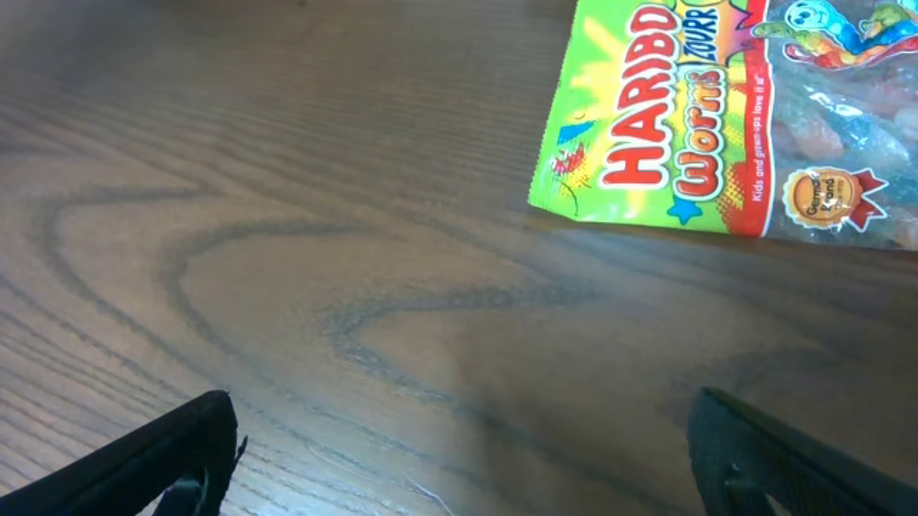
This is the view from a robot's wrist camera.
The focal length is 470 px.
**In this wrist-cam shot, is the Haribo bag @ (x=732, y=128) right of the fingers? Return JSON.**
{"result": true}

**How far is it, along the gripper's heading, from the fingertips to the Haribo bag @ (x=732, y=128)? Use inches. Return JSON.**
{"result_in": 4.7}

